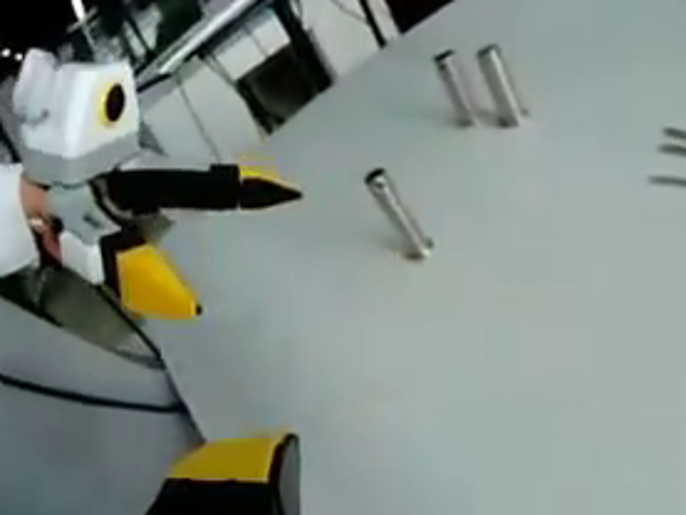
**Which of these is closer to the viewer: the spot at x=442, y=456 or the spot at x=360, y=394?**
the spot at x=442, y=456

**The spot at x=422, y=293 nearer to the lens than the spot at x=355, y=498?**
no

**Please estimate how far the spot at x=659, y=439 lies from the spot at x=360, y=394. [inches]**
6.1 inches

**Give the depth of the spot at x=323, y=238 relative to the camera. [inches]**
16.5 inches

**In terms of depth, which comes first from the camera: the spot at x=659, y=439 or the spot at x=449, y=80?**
the spot at x=659, y=439

